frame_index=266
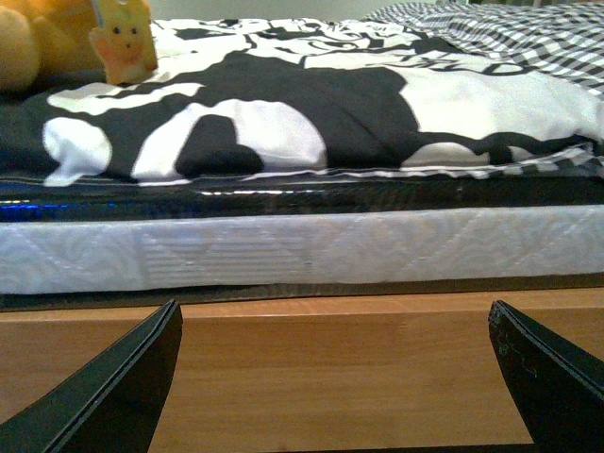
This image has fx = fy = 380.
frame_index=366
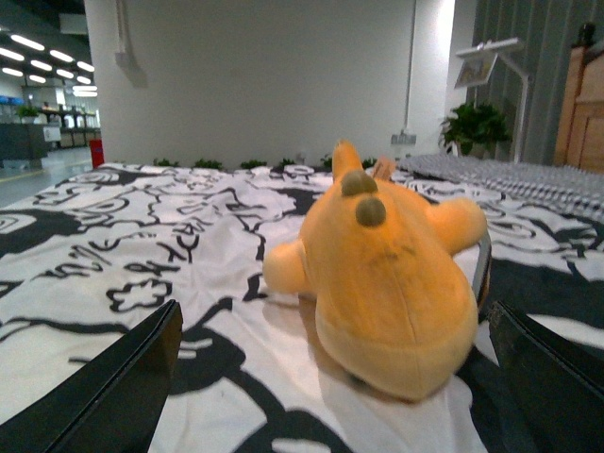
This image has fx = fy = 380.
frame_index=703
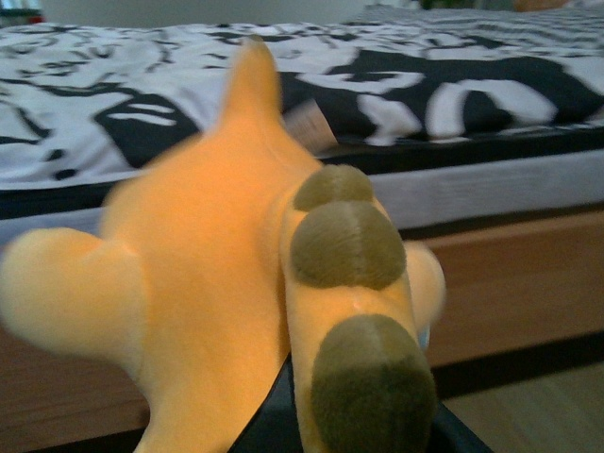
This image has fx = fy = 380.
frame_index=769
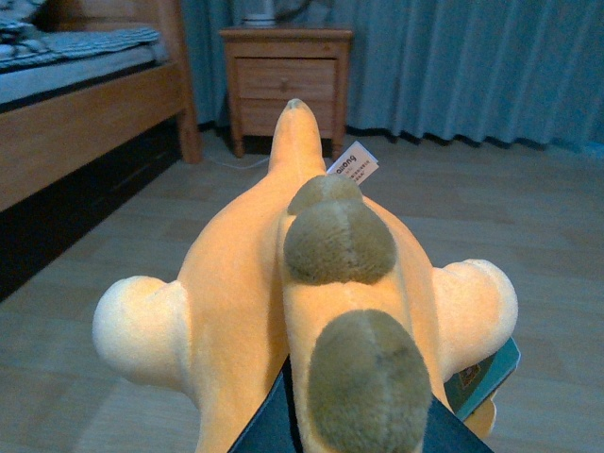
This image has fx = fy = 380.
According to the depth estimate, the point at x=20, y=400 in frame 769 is 65 centimeters from the camera.
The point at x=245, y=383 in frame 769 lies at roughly 11 centimeters from the camera.
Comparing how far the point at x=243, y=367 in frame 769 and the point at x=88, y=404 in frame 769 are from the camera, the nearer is the point at x=243, y=367 in frame 769.
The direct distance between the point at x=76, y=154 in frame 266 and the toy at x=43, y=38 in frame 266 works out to 14 centimeters.
